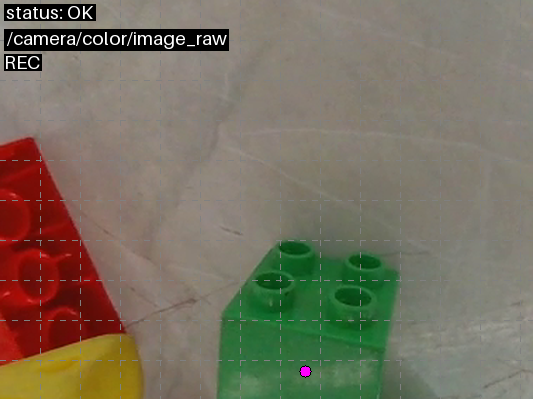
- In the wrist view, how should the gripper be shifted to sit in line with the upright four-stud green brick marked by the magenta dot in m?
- 0.01 m left and 0.01 m down
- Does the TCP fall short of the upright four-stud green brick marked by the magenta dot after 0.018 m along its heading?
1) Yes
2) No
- 2) No
